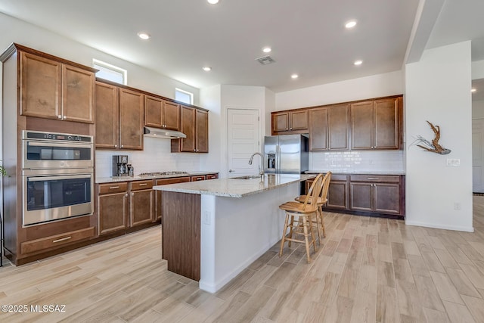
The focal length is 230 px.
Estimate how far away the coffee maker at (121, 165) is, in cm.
393.4
